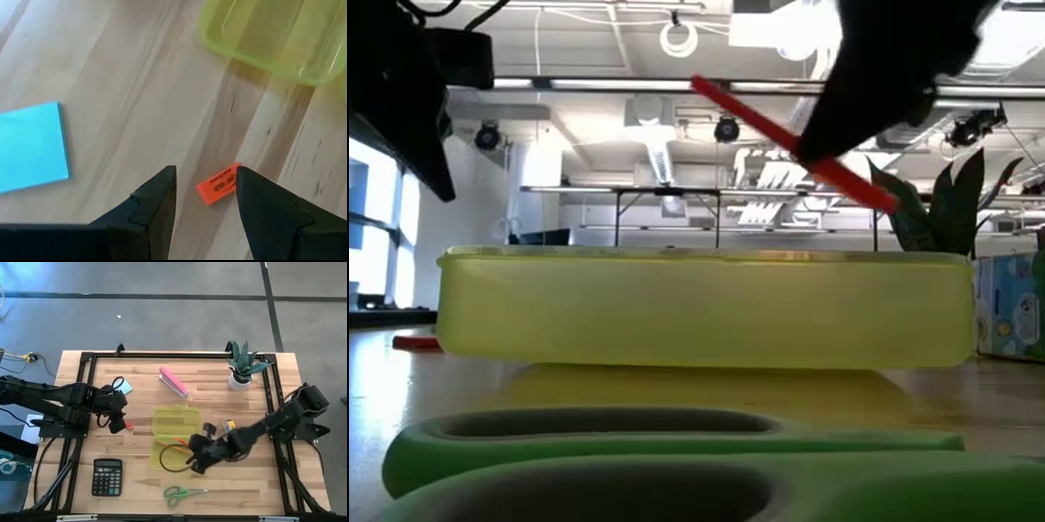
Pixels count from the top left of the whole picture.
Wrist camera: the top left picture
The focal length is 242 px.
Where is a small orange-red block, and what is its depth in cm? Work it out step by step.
Location: (217, 183)
Opposite edges: (216, 173), (227, 194)
Size in the image = sqrt((227 - 216)^2 + (194 - 173)^2) = 24 px
Real size: about 2.2 cm
Distance = focal length * real size / size in the image = 242 * 2.2 / 24 = 22.2 cm
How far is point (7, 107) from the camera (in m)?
0.245
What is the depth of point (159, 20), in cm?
25.2
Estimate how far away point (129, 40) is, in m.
0.251
